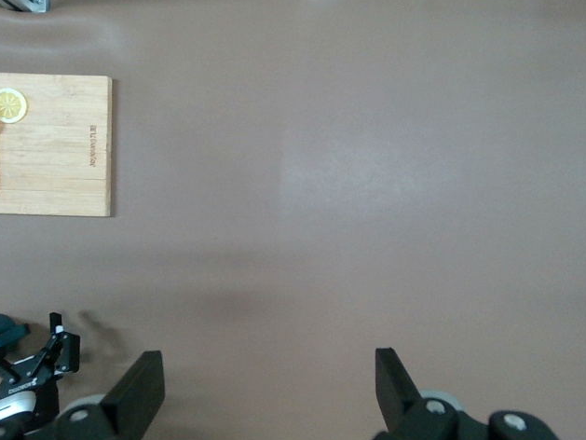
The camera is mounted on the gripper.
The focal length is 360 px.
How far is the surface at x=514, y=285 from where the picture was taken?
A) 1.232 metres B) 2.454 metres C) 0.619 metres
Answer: C
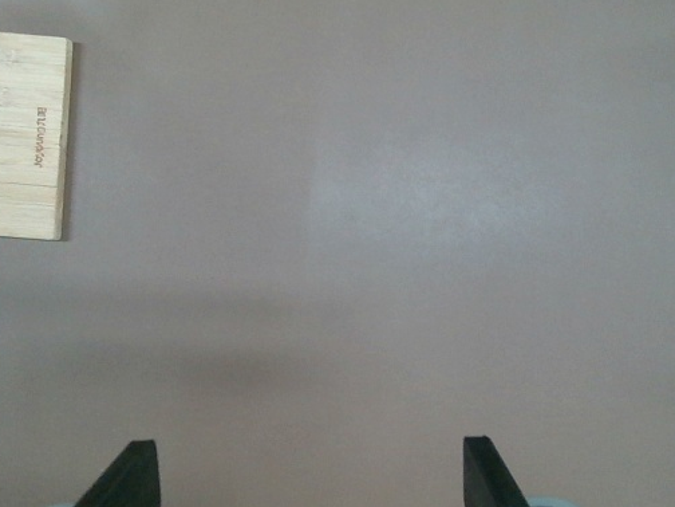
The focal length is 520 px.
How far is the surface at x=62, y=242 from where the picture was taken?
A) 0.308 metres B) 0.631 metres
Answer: B
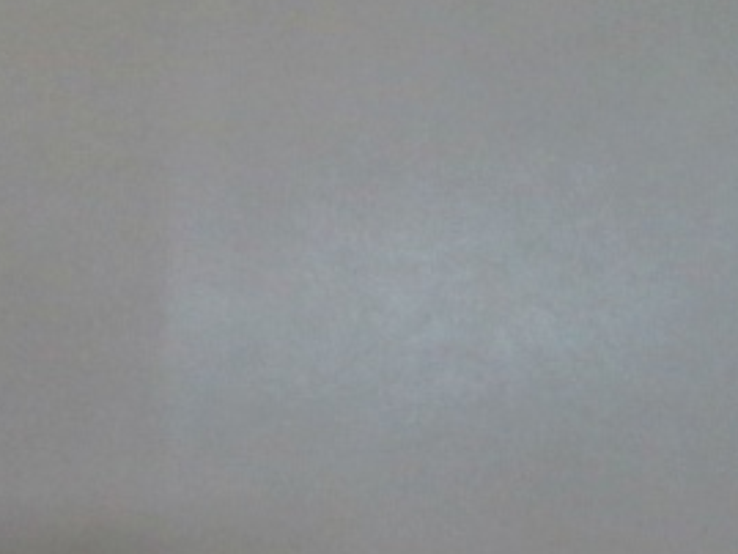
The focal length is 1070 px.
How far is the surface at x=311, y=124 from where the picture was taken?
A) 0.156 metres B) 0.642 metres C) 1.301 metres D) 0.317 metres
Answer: B
